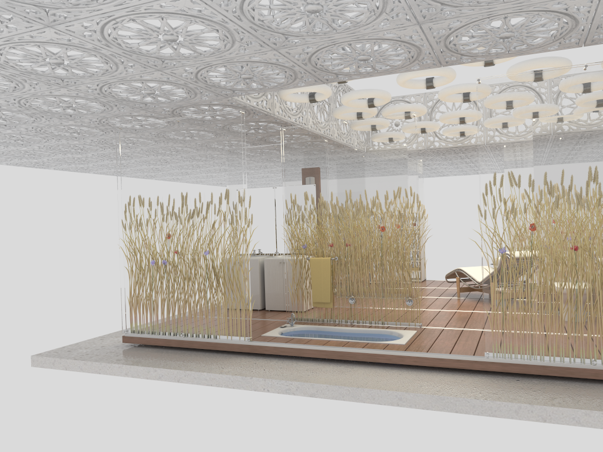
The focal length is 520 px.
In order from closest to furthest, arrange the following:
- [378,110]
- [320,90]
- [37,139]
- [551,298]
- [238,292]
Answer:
1. [551,298]
2. [238,292]
3. [320,90]
4. [37,139]
5. [378,110]

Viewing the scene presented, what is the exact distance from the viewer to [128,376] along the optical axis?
223 inches

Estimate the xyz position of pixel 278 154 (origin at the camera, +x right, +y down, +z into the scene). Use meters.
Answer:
(-0.37, -1.15, 8.42)

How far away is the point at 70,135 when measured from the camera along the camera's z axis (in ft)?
26.6

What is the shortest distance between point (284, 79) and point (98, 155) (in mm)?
6318

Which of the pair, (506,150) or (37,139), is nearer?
(506,150)

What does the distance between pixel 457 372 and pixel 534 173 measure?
200 cm

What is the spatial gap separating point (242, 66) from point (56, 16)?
101 inches

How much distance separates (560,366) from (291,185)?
3.82 m

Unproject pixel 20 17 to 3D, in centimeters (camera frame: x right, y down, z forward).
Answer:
(-194, -144, 361)

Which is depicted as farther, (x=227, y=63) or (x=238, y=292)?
(x=238, y=292)

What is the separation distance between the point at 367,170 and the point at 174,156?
7.77 feet

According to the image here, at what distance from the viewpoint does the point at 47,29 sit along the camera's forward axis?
383cm

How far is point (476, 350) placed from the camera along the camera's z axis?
5.27 m

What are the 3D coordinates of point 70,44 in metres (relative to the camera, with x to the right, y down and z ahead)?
(-1.83, -1.44, 4.15)

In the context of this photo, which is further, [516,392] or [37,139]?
[37,139]

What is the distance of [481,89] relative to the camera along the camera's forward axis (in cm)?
483

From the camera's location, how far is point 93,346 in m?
6.60

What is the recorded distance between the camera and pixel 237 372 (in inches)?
206

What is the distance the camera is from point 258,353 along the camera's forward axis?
6.00m

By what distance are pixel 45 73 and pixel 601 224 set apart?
17.0 feet

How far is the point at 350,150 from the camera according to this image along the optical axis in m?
6.64

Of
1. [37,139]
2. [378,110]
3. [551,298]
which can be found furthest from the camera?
[378,110]
